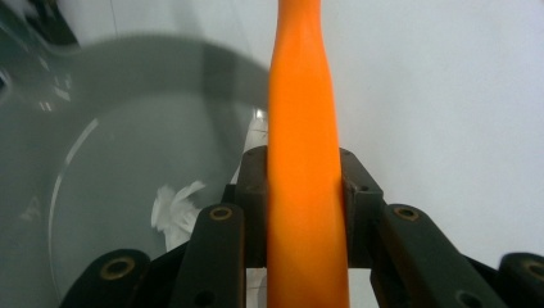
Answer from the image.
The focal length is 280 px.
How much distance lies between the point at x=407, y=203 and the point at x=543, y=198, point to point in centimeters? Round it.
10
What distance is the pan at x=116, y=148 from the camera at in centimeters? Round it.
17
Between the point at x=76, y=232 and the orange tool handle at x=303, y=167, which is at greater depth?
point at x=76, y=232
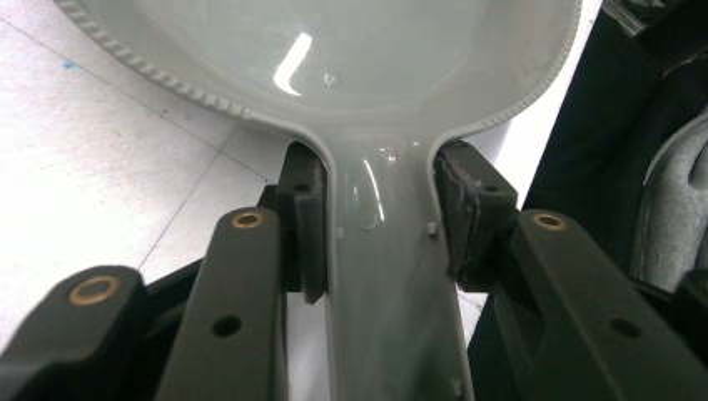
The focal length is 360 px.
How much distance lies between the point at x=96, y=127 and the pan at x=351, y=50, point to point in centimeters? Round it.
8
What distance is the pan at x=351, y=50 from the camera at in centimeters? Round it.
13
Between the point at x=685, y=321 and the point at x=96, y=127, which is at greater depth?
point at x=96, y=127
